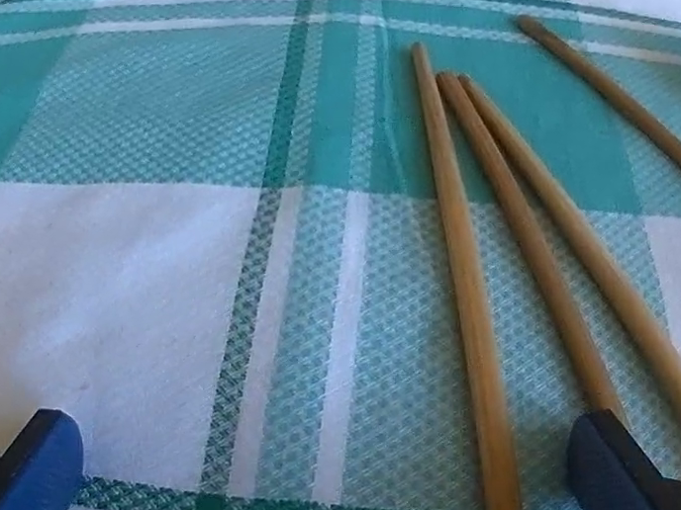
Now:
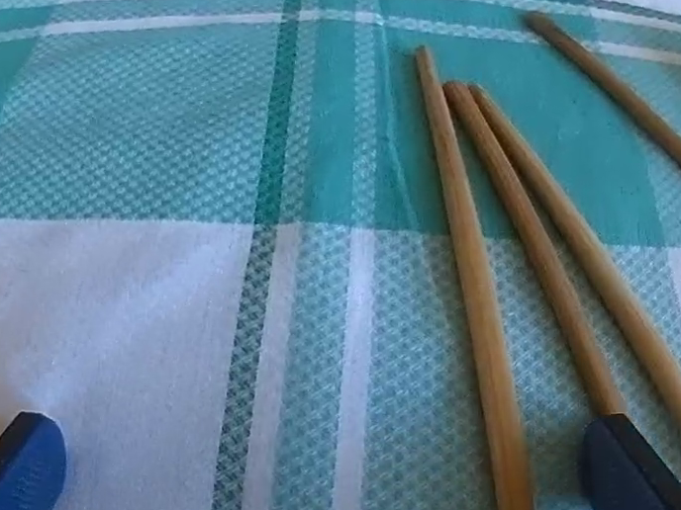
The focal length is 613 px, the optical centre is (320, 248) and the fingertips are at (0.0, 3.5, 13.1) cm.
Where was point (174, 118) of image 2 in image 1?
[193, 102]
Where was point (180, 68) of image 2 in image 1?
[200, 62]
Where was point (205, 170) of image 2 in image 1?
[219, 143]
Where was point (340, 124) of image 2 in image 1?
[342, 106]
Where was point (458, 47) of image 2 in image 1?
[452, 45]
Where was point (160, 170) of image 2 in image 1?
[180, 143]
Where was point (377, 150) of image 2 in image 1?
[373, 129]
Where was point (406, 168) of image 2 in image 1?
[399, 144]
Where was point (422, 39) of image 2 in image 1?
[418, 37]
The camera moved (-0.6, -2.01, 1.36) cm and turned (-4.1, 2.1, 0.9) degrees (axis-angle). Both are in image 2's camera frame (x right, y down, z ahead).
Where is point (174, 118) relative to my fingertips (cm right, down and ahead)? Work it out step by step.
Same point in image 1: (193, 102)
Lens distortion: small
With the camera's turn undone = (193, 102) rotated by (4.1, -2.1, -0.9) degrees = (164, 56)
Disparity in y = 56 - 118 = -62 px
Pixels from centre = 56 - 248 = -192 px
Depth = (focal length × move down - pixels from centre × move ahead) / disparity = (613 × (-2.01) - (-192) × 1.36) / (-62) = (-1232.13 - (-261.12)) / (-62) = -971.01 / (-62) = 15.7 cm
Right of the camera ≈ -3.9 cm
Down from the camera ≈ -3.4 cm
From the fingertips = (right, down, depth) - fingertips = (-3.9, -3.4, 15.7) - (0.0, 3.5, 13.1) = (-3.9, -6.9, 2.6) cm
Between the fingers? no
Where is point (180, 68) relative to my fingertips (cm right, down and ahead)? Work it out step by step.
Same point in image 1: (200, 62)
Lens distortion: small
With the camera's turn undone = (200, 62) rotated by (4.1, -2.1, -0.9) degrees = (170, 13)
Disparity in y = 13 - 68 = -55 px
Pixels from centre = 13 - 248 = -235 px
Depth = (focal length × move down - pixels from centre × move ahead) / disparity = (613 × (-2.01) - (-235) × 1.36) / (-55) = (-1232.13 - (-319.6)) / (-55) = -912.53 / (-55) = 16.6 cm
Right of the camera ≈ -4.0 cm
Down from the camera ≈ -5.1 cm
From the fingertips = (right, down, depth) - fingertips = (-4.0, -5.1, 16.6) - (0.0, 3.5, 13.1) = (-4.0, -8.6, 3.5) cm
Between the fingers? no
